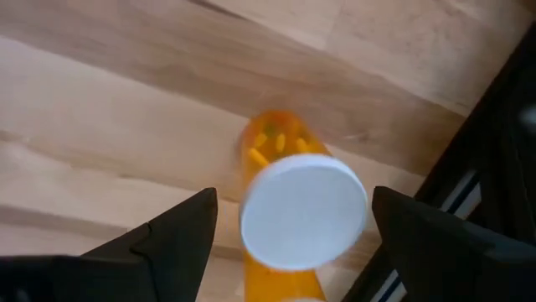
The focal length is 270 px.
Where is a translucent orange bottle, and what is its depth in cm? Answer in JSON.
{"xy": [304, 208], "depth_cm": 9.4}
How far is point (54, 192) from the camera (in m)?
0.15
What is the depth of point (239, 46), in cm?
12.9
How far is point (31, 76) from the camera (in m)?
0.12
